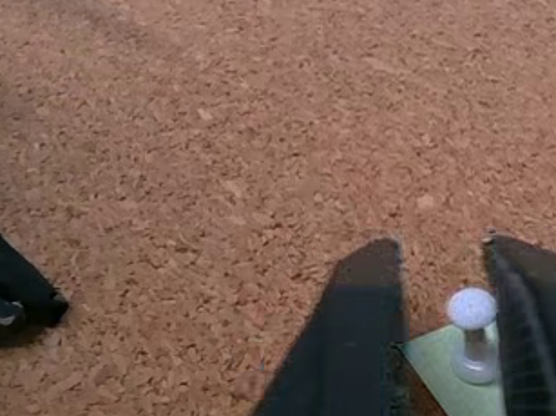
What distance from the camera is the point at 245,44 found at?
0.170 metres

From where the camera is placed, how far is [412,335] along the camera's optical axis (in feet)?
0.348

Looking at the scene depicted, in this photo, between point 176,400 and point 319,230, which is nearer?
point 176,400

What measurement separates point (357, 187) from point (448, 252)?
0.022m

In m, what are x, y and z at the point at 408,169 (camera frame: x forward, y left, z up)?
(0.132, -0.024, 0.007)

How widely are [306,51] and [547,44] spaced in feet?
0.184

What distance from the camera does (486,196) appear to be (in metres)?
0.125

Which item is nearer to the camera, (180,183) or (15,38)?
(180,183)

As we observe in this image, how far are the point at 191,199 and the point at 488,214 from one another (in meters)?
0.053

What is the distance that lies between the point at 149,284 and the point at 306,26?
0.084 metres

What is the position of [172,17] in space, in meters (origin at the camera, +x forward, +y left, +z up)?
(0.183, 0.026, 0.048)

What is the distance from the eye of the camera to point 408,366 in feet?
0.334

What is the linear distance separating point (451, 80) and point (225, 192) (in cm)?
5.7

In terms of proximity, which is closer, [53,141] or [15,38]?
[53,141]

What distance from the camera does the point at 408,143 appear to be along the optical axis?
0.452 ft

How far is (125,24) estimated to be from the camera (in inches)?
7.20

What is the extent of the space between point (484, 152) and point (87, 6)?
11.4cm

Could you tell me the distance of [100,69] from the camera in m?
0.168

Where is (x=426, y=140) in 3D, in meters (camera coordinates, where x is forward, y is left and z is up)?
(0.138, -0.029, 0.013)

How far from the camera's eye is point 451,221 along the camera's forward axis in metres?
0.121

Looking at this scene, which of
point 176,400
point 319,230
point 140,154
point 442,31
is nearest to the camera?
point 176,400

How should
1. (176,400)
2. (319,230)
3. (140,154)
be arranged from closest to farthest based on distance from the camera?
(176,400) → (319,230) → (140,154)

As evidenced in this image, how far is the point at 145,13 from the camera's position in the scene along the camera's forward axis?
0.186m
